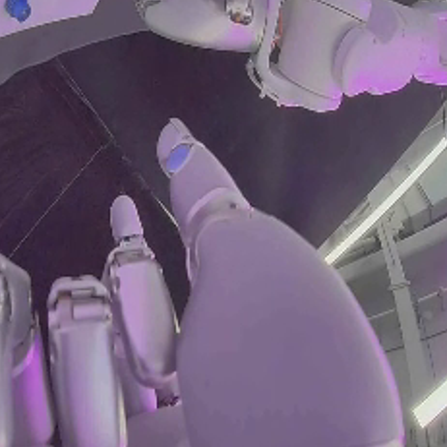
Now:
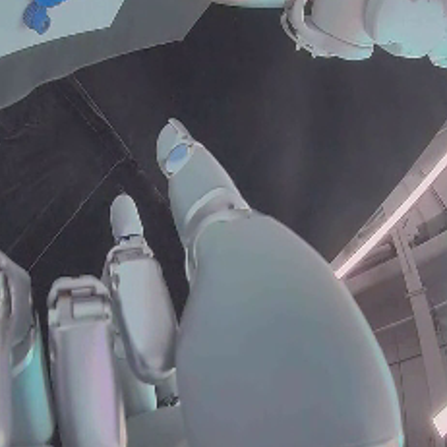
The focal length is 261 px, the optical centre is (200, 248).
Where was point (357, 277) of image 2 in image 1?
[342, 268]
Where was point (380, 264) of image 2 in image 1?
[364, 256]
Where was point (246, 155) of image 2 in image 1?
[230, 144]
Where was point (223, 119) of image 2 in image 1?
[207, 106]
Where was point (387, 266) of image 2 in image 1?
[372, 258]
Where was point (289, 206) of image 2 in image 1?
[272, 195]
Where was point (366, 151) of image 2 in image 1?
[350, 144]
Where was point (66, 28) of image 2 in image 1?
[47, 15]
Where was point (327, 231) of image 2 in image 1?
[313, 220]
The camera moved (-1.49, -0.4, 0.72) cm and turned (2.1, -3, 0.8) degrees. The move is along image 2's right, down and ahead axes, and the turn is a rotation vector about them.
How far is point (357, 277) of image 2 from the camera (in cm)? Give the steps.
Match in image 1: (342, 268)
Lens distortion: too large to triangulate
Estimated depth ~ 286.3 cm
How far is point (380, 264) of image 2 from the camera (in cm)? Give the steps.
Match in image 1: (364, 256)
Lens distortion: too large to triangulate
Estimated depth ~ 269.0 cm
